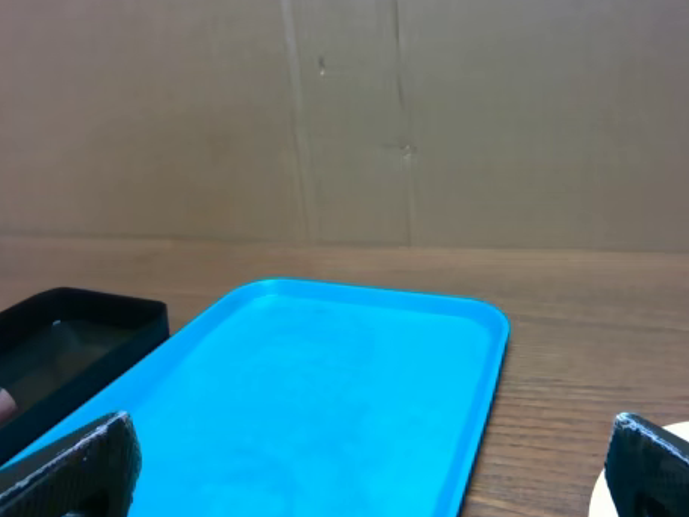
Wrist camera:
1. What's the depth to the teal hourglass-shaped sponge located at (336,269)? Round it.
not in this picture
